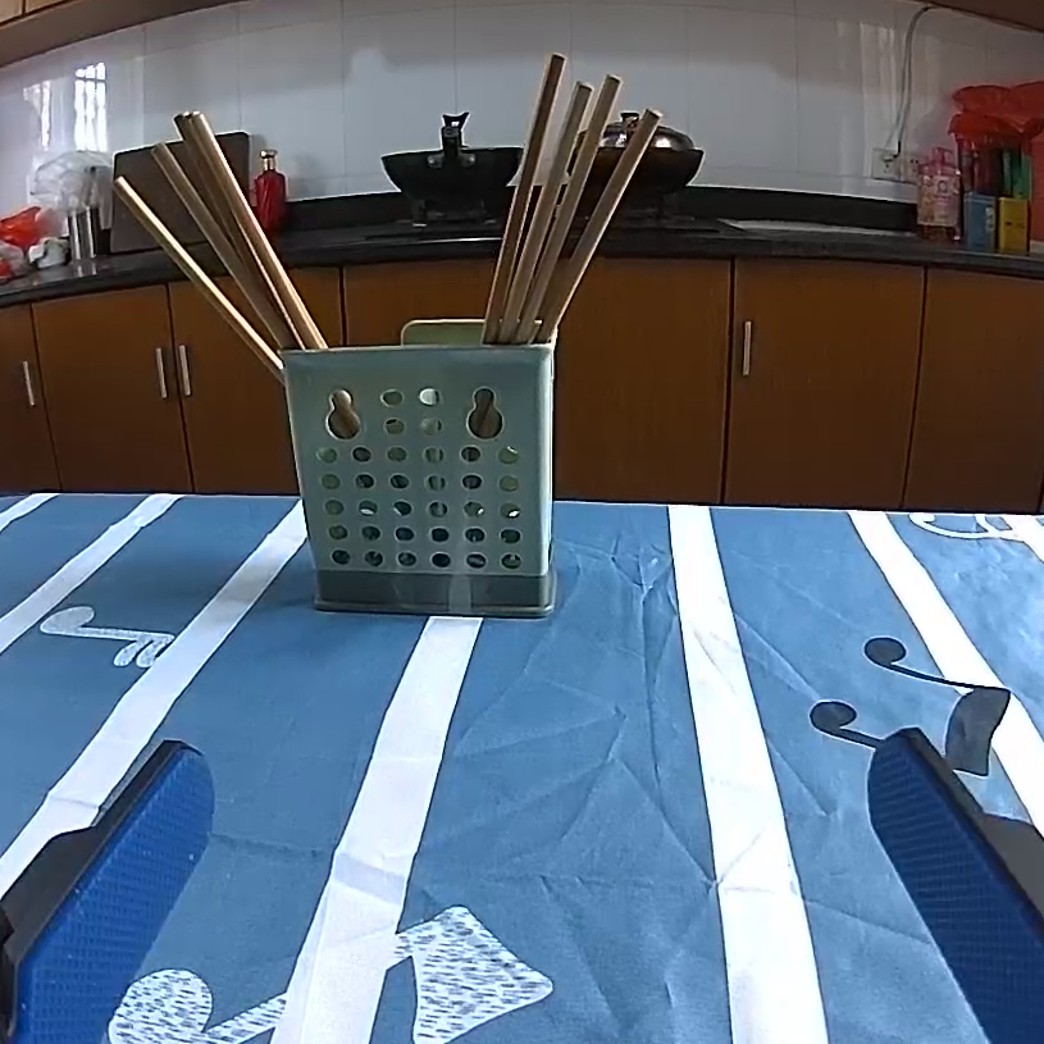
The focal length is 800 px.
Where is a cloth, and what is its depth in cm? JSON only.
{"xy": [541, 1010], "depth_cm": 19.4}
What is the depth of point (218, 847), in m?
0.248
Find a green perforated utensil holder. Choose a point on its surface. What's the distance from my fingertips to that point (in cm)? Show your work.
Where the fingertips would meet: at (551, 734), depth ≈ 12.9 cm
Green perforated utensil holder: at (427, 438), depth ≈ 36.8 cm
Ahead = object depth - fingertip depth = 36.8 - 12.9 = 23.9 cm
Right of the fingertips ≈ -5.6 cm
Down from the fingertips ≈ -7.3 cm
Straight-line distance = sqrt(ahead^2 + right^2 + down^2) = sqrt(23.9^2 + (-5.6)^2 + (-7.3)^2) = 25.6 cm
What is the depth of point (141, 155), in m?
1.768
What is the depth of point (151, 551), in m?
0.473
